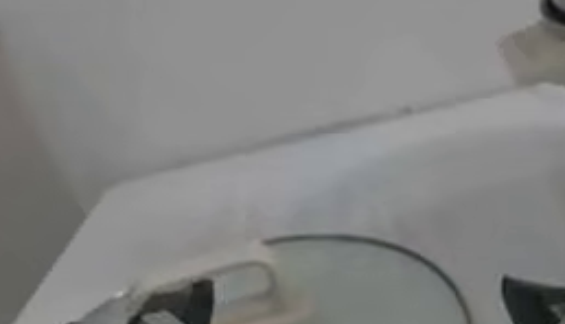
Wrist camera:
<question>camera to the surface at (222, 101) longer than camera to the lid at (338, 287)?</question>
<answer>yes</answer>
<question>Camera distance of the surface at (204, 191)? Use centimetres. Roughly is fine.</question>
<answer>71 cm</answer>
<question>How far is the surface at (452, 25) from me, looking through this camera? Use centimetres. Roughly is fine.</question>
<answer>73 cm</answer>
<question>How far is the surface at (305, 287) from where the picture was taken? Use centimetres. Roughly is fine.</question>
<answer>49 cm</answer>
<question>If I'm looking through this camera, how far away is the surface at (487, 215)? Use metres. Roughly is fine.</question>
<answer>0.52 m</answer>
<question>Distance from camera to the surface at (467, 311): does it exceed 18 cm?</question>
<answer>yes</answer>
